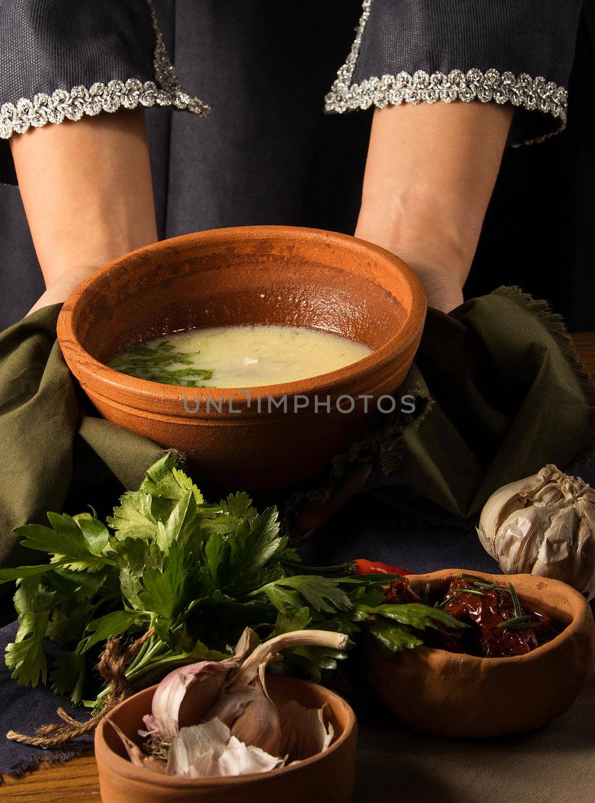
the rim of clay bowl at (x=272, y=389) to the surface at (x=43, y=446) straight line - 130 mm
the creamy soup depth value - 755 mm
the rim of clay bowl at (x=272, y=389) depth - 651 mm
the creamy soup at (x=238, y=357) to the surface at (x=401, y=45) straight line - 271 mm
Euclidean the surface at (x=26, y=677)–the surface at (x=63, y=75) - 427 mm
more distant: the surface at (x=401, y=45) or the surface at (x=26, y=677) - the surface at (x=401, y=45)
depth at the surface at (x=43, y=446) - 693 mm
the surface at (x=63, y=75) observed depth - 872 mm
